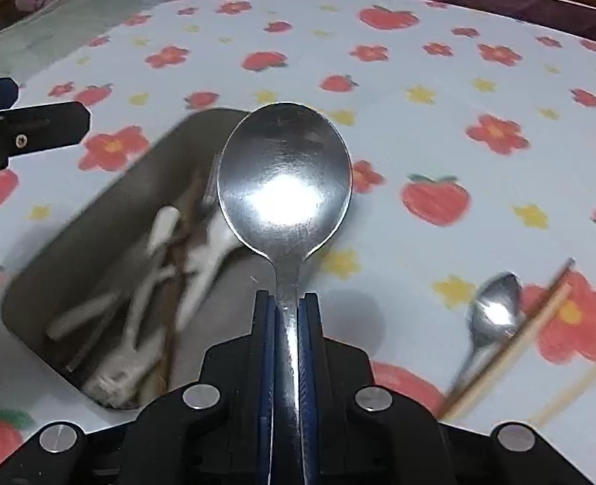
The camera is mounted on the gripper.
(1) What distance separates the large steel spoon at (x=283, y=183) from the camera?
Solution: Estimated at 0.140 m.
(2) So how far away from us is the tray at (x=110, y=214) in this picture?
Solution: Estimated at 0.272 m.
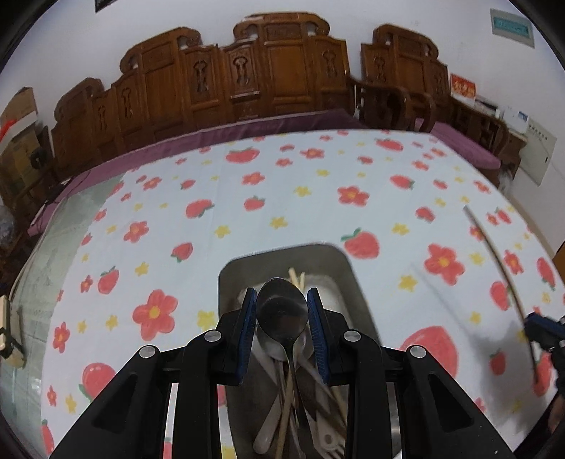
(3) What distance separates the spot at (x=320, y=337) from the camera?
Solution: Estimated at 0.079 m.
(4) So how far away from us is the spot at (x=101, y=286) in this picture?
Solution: Estimated at 0.252 m.
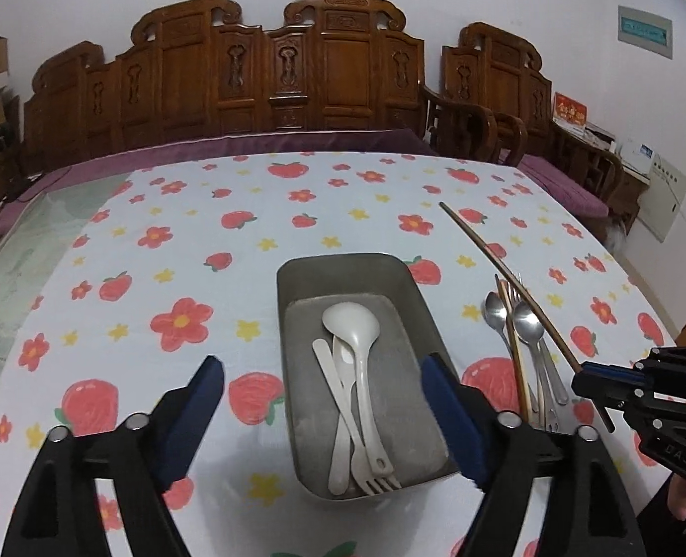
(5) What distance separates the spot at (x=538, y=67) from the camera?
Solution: Estimated at 1.089 m.
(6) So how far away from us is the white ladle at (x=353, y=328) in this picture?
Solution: Estimated at 0.263 m.
